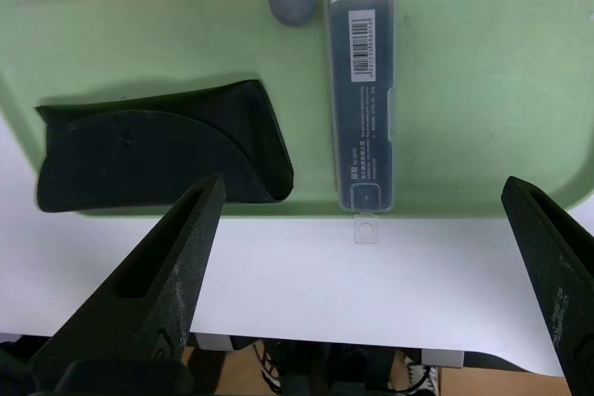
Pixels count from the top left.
With a gradient filter shading the upper part of the frame, which of the barcode label at <361, 17> or the black fabric pouch at <134, 148> receives heavier shading? Format: JSON

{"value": "the barcode label"}

If the robot collected items in top-down order as shown in the photo, which of the black fabric pouch at <134, 148> or the barcode label at <361, 17> would be collected later? Format: JSON

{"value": "the black fabric pouch"}

If the barcode label at <361, 17> were turned to face the black fabric pouch at <134, 148>, would it be facing to the left or right in the photo? Format: JSON

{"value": "left"}

As a shutter curtain closes across the frame starting from the left, which is hidden last, the barcode label at <361, 17> or the black fabric pouch at <134, 148>? Format: JSON

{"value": "the barcode label"}

